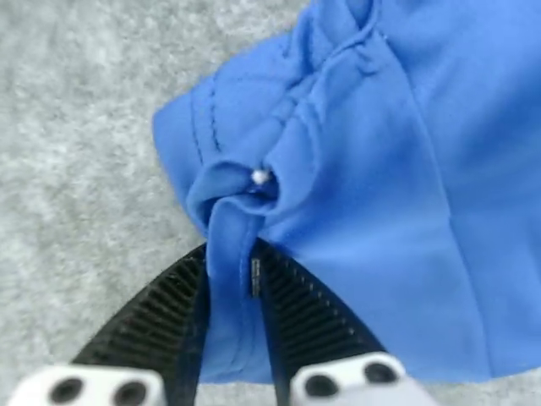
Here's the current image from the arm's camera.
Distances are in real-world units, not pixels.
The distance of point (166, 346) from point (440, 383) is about 123 millimetres.
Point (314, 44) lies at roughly 97 millimetres from the camera.
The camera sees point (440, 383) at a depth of 155 millimetres.
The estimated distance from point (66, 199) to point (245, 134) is 60 millimetres.
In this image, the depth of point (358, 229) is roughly 119 millimetres.
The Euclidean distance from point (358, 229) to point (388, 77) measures 45 millimetres.
